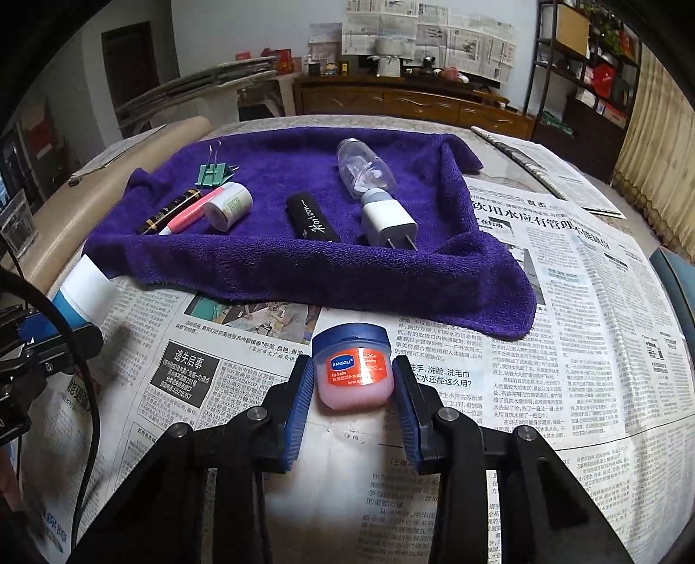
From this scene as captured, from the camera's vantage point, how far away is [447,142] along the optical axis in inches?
9.12

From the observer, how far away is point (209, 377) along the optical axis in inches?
4.89

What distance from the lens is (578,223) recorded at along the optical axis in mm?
211

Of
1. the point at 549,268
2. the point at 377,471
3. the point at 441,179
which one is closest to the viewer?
the point at 377,471

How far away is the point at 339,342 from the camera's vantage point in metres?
0.114

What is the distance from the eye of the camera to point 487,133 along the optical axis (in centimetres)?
37.6

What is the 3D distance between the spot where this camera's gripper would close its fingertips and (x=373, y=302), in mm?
38

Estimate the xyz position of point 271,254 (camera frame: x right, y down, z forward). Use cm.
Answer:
(-4.2, -2.2, 13.2)

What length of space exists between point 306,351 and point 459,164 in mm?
259

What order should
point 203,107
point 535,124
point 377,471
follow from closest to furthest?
point 377,471 → point 203,107 → point 535,124

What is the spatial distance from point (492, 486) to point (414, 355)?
0.265ft

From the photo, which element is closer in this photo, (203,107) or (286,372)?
(286,372)

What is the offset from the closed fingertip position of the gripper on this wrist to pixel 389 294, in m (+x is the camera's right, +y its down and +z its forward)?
(0.018, -0.037, 0.010)

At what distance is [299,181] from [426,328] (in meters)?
0.184

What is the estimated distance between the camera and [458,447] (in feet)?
0.201

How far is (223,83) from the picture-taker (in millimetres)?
845

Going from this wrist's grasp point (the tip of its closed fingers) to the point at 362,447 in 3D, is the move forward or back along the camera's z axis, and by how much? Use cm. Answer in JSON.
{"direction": "back", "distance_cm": 2.4}

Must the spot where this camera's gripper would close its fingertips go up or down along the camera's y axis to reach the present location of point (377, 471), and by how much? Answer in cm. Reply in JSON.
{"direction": "down", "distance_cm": 3.9}

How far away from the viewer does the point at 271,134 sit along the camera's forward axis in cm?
26.8

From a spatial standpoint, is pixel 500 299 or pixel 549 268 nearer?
pixel 500 299

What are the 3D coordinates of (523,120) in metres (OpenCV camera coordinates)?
(1.279, -1.324, 1.375)

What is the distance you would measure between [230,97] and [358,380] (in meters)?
1.681

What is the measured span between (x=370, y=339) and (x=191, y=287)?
13.1 cm

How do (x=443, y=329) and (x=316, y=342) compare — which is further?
(x=443, y=329)

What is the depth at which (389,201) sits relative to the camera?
0.549 feet

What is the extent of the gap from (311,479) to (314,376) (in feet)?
0.158

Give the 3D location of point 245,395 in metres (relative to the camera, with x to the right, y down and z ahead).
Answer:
(-0.053, 0.049, 0.120)
